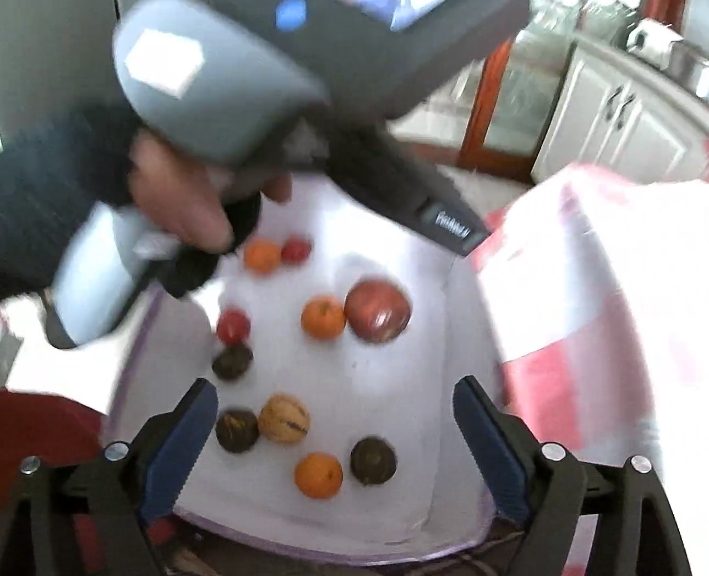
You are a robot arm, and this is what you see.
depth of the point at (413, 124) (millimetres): 1727
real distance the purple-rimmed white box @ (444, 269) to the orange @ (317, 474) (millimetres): 252
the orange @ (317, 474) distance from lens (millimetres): 256
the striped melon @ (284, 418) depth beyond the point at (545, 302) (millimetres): 124
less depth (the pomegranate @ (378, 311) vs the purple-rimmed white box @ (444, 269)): pomegranate
